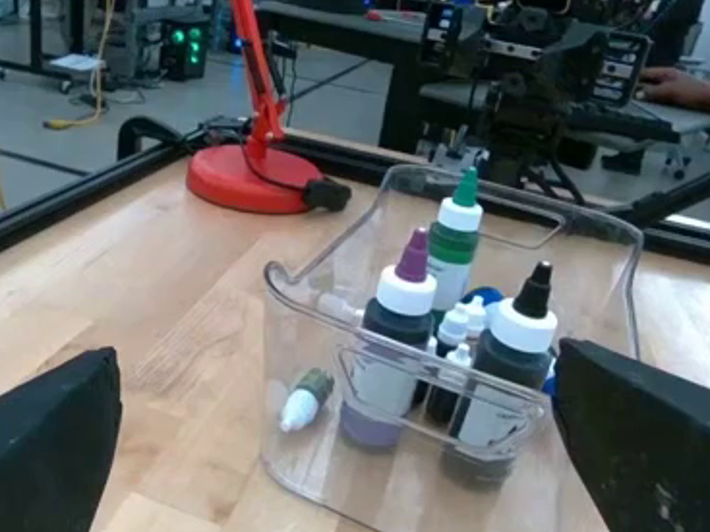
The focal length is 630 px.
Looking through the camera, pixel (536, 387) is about 29.7cm away.
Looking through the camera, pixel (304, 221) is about 58.8cm away.
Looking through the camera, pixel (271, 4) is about 123.7cm away.
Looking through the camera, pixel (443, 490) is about 29.2cm away.
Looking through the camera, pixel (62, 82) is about 345.0cm away.
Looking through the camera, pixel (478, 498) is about 29.0cm away.
